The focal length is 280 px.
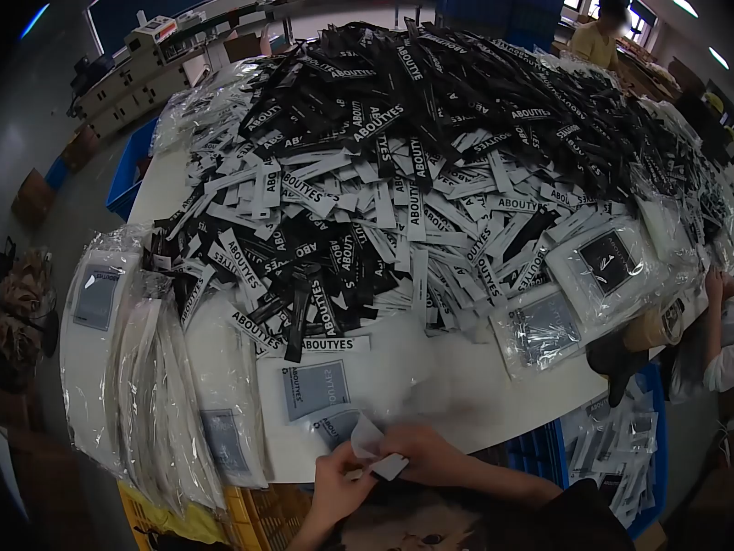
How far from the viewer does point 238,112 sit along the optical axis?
0.387 metres

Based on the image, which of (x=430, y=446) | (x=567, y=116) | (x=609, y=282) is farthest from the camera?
(x=567, y=116)

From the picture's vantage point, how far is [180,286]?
0.418 m

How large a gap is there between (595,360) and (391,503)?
410mm

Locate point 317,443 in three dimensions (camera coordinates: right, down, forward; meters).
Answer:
(-0.073, 0.236, 0.341)

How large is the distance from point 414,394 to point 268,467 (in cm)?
25.1

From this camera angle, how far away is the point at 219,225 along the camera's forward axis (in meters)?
0.417

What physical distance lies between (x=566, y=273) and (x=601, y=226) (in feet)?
0.379

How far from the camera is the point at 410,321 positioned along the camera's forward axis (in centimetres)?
40.2

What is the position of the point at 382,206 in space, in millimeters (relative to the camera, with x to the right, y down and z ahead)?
(19, -91, 363)

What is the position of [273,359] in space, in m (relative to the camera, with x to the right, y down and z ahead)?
(-0.144, 0.129, 0.403)

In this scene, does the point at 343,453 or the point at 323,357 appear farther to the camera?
the point at 323,357

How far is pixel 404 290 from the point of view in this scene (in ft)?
1.460

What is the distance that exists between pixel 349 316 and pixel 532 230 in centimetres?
32.0

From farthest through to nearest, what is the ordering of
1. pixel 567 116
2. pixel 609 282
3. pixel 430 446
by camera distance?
pixel 567 116 > pixel 609 282 > pixel 430 446

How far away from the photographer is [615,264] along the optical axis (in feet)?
0.973

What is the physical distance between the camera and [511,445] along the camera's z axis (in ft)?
2.056

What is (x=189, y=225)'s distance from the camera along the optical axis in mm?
475

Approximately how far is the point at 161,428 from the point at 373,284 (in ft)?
1.332

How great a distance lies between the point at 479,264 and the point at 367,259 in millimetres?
173

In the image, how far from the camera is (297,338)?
0.400 m

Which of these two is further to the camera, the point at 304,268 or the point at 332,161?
the point at 304,268

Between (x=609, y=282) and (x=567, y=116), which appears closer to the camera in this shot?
(x=609, y=282)
